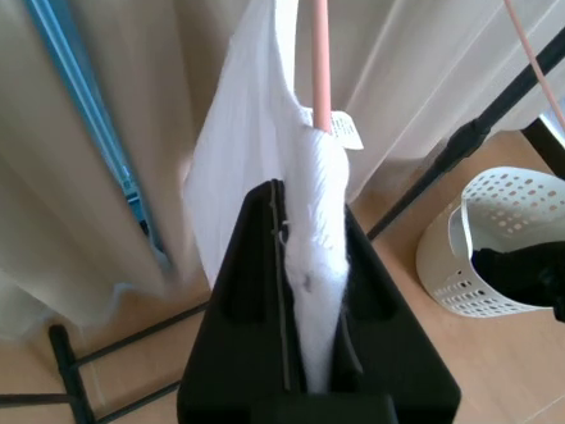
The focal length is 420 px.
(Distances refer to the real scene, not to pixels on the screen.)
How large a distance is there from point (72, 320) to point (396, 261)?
0.94 m

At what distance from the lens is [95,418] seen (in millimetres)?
1049

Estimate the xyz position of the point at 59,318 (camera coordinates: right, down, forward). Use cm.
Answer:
(-62.3, 29.7, 113.7)

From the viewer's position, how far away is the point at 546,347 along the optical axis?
50.54 inches

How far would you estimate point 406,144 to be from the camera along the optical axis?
1.18 meters

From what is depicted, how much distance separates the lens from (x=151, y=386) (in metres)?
1.10

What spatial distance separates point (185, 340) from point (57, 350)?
0.34 metres

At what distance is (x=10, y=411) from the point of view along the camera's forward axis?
1029 mm

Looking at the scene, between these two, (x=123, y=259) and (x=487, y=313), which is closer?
(x=123, y=259)

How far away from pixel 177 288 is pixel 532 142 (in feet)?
4.46

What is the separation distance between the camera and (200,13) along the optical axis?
406 millimetres

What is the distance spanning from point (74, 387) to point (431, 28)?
1143 millimetres

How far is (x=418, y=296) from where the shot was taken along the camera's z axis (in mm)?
1295

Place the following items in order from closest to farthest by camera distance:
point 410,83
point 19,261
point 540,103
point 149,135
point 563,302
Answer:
point 149,135
point 19,261
point 410,83
point 563,302
point 540,103

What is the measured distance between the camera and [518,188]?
1203 millimetres

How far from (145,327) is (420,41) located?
3.184 feet

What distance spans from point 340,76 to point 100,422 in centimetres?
99.6

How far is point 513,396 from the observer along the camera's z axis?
47.76 inches

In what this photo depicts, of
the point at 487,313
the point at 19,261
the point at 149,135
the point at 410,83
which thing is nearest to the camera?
the point at 149,135

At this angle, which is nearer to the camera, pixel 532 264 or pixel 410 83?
pixel 410 83

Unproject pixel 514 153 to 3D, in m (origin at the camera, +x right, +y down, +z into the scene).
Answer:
(0.841, -0.215, 1.562)

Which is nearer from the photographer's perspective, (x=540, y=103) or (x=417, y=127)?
(x=417, y=127)

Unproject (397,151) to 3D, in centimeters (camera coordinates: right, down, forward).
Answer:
(32.6, -17.3, 121.3)
